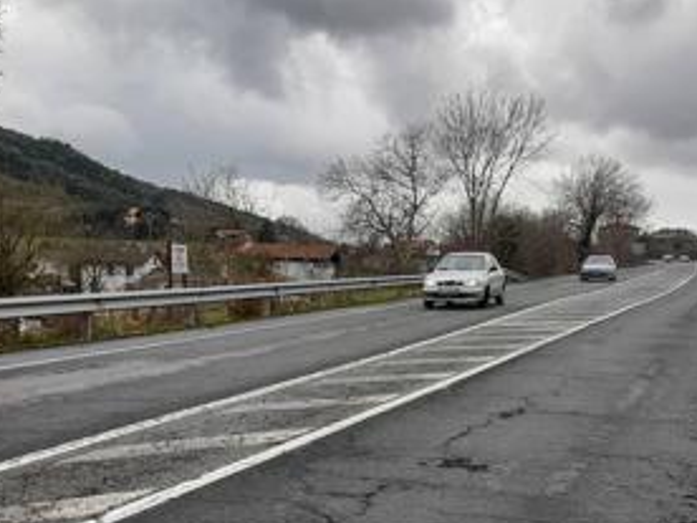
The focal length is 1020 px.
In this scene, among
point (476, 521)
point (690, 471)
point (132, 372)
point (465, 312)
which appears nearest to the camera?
point (476, 521)

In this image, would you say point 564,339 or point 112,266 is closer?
point 564,339

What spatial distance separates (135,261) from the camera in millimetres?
43268

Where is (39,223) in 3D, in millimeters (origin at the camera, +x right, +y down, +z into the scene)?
(-10351, -1232, 35085)

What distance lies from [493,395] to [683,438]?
266 centimetres

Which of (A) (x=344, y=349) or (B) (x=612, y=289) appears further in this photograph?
(B) (x=612, y=289)

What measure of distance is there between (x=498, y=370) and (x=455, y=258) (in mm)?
17305

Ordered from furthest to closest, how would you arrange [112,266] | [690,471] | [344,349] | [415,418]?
[112,266] → [344,349] → [415,418] → [690,471]

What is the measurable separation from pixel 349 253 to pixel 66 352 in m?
42.5

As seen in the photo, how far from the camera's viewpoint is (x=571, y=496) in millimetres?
6024

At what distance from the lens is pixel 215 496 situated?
5.95m

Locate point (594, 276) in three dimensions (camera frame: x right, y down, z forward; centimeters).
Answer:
(1471, 92, 6023)

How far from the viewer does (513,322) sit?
2185 centimetres

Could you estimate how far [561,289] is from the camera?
145ft

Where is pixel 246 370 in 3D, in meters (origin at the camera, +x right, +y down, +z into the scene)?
(-1.27, 1.37, 12.80)

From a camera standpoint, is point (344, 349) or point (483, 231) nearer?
point (344, 349)

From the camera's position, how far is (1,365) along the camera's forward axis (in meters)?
13.9

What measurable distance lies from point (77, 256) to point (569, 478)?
35640mm

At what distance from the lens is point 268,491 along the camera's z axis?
6103 mm

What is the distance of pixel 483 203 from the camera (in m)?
76.5

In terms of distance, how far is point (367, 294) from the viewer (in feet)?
126

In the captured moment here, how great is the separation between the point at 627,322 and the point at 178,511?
1760 centimetres

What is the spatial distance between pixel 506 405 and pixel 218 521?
4.79 meters
